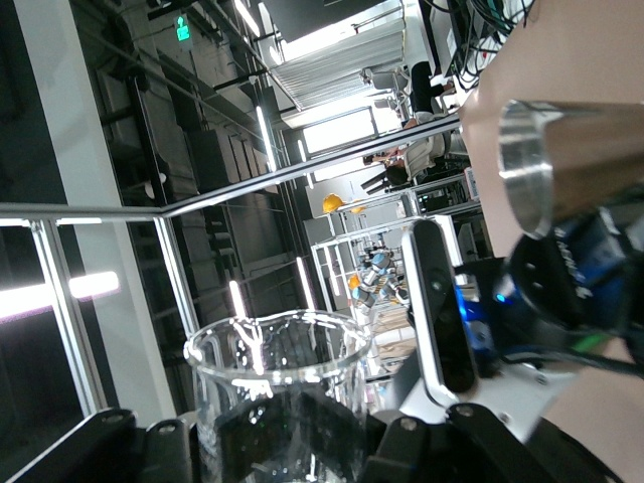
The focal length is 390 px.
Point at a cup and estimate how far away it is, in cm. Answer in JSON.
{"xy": [280, 377], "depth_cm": 9.2}
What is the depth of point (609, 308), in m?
0.168
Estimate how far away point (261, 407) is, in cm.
9.1
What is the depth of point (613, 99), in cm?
48.3
